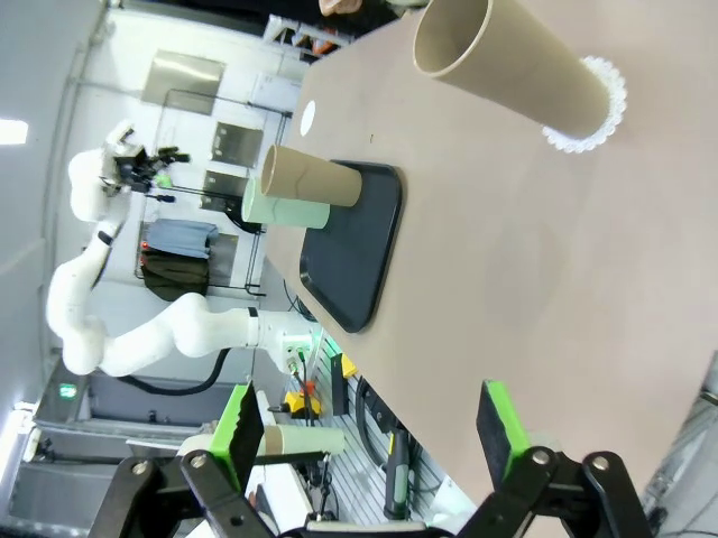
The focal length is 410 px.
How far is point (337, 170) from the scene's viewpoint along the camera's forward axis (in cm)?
64.9

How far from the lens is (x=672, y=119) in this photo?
0.745 ft

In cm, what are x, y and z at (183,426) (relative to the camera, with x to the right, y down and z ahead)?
(-240.4, 196.3, 487.8)

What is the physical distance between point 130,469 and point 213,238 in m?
4.469

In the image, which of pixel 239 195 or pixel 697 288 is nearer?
pixel 697 288

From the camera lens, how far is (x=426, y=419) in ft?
1.492

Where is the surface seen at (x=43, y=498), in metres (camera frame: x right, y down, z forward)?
(-2.592, 1.769, 2.204)

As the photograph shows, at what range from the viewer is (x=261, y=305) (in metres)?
4.506

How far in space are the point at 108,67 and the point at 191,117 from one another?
1.108 m

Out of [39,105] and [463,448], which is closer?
[463,448]

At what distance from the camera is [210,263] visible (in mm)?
4298

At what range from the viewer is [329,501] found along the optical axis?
3.059ft

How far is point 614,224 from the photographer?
0.907ft

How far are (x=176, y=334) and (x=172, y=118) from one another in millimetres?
3567

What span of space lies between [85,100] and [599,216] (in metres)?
4.527

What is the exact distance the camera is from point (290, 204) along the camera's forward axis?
2.430 ft

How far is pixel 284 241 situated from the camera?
3.444 feet

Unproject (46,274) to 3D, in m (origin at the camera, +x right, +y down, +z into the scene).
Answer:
(-3.253, -0.072, 3.301)

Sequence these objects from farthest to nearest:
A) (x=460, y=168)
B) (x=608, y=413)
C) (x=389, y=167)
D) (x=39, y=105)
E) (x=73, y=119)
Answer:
(x=73, y=119), (x=39, y=105), (x=389, y=167), (x=460, y=168), (x=608, y=413)

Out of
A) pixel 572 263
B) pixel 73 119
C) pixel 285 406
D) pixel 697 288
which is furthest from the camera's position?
pixel 73 119

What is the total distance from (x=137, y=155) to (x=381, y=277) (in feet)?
2.055

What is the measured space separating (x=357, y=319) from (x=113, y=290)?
416.2cm

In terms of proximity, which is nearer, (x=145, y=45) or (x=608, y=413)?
(x=608, y=413)
